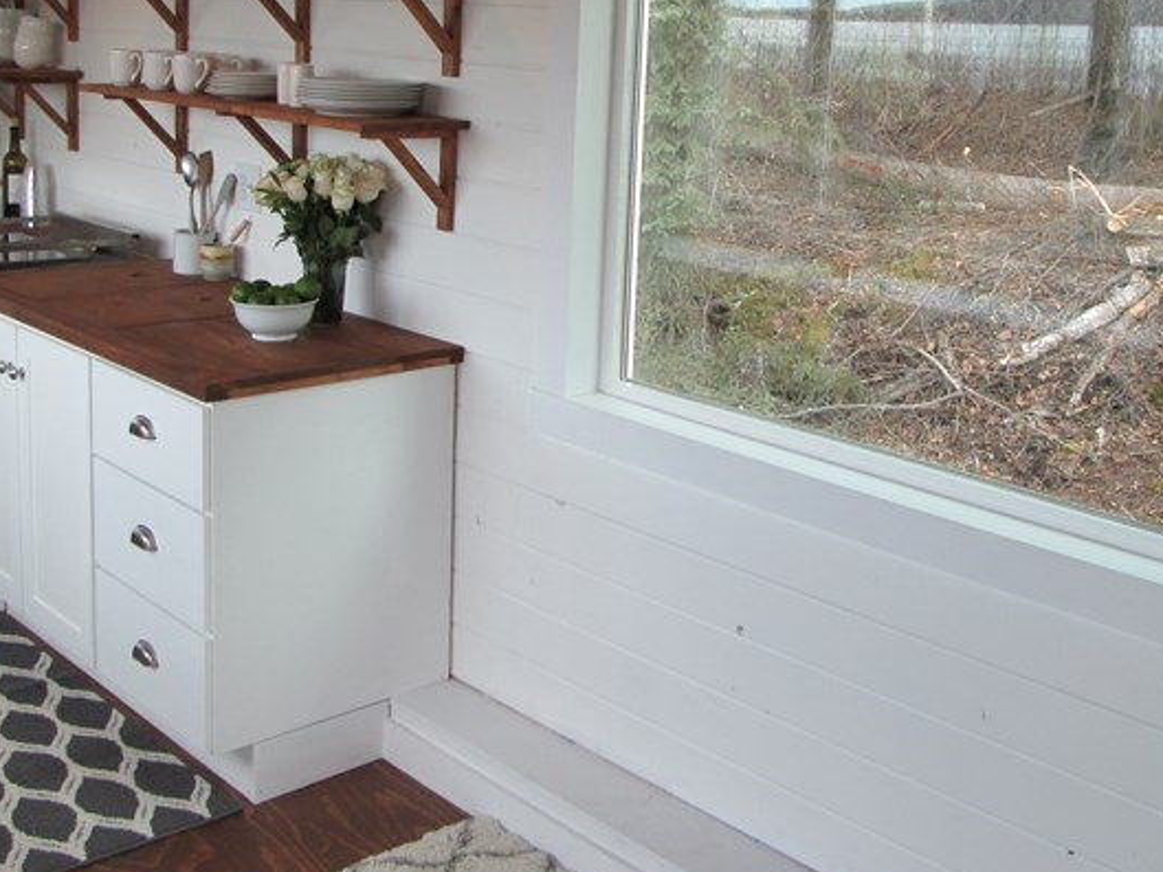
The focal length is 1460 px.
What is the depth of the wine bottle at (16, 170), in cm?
483.6
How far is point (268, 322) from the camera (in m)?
3.20
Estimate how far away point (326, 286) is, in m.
3.39
